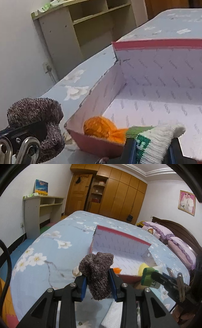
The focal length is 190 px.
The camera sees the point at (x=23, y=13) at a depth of 1.43 metres.
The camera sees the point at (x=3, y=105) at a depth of 1.34 metres.
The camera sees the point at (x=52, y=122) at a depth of 0.20 metres.
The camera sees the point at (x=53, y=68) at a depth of 1.71 metres.
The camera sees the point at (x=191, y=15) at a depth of 0.94 metres.
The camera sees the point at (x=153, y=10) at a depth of 3.31 metres.
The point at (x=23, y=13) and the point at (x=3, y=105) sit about 0.74 metres from each other.
